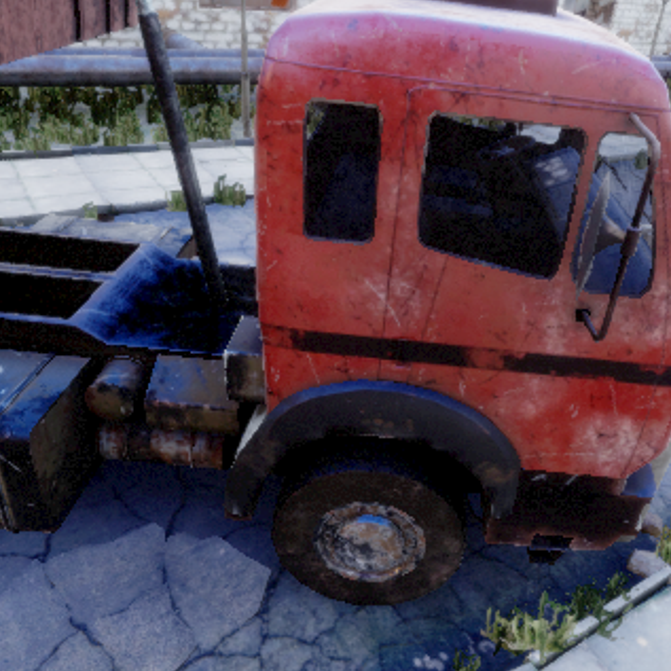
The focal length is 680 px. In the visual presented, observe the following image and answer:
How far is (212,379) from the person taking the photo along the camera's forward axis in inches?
180

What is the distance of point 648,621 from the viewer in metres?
4.64

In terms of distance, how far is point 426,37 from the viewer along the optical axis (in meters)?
2.85

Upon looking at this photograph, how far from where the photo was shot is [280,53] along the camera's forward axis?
116 inches

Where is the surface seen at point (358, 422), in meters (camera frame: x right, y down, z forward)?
(0.15, 0.48, 3.73)

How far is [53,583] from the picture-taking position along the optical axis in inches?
193

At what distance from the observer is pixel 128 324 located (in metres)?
4.90

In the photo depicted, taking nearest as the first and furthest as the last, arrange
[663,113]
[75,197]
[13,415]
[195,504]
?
[663,113], [13,415], [195,504], [75,197]

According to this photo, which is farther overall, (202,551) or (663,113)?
(202,551)

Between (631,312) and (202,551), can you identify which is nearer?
(631,312)

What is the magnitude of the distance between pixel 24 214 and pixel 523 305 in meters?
8.88

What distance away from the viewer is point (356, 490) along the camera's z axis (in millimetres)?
4166

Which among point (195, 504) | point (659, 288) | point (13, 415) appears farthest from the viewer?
point (195, 504)

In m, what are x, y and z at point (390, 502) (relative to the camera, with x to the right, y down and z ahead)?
(0.36, 1.05, 4.18)

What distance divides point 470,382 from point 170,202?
843 centimetres

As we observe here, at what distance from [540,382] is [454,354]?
50 cm

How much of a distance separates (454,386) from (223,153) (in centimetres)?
1128

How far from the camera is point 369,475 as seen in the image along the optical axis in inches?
161

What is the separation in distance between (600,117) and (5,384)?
3.70 metres

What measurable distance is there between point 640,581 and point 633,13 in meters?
27.5

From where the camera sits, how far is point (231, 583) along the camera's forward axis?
4.88 metres

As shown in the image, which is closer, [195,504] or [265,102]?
[265,102]

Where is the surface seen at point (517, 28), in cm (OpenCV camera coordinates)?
(79, -131, 285)
